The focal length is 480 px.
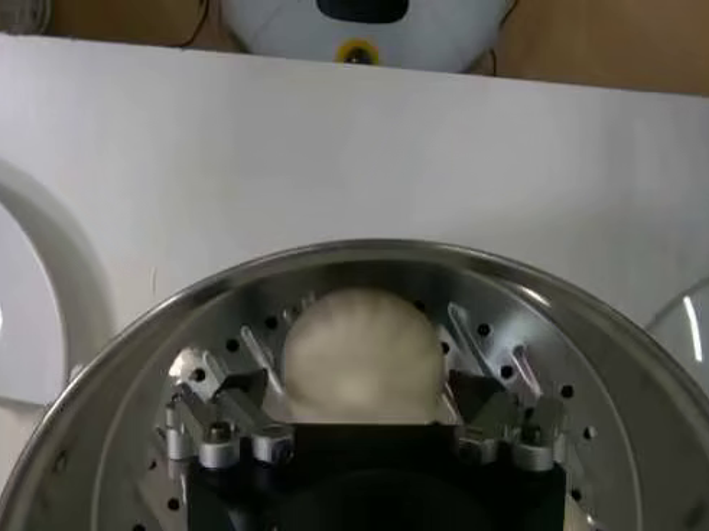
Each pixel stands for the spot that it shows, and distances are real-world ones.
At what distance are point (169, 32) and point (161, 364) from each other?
3.465ft

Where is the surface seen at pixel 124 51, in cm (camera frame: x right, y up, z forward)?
(-18.5, 17.3, 37.8)

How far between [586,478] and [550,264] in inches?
7.62

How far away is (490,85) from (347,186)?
145 mm

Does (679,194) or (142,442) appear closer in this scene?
(142,442)

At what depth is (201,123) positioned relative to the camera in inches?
15.04

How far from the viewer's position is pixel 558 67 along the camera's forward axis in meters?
1.140

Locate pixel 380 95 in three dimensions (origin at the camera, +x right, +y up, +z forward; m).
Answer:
(0.021, 0.138, 0.392)

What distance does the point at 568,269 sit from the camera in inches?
15.66

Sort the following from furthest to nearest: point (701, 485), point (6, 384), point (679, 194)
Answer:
point (679, 194) → point (6, 384) → point (701, 485)

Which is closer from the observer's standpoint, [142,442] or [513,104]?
[142,442]

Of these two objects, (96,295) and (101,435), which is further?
(96,295)

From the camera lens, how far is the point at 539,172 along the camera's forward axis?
39.7 cm

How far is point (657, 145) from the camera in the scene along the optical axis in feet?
1.331

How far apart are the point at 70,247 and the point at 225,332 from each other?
21.0 cm

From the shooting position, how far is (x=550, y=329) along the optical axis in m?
0.234

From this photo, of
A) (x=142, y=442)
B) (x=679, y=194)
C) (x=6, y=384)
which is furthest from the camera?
(x=679, y=194)

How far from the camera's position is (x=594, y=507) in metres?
0.242

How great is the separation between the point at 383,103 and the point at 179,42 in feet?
2.873

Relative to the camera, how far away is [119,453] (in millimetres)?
227

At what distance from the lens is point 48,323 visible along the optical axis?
351mm

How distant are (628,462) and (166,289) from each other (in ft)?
1.079

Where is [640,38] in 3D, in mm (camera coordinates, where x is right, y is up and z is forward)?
(674, 537, 1153)
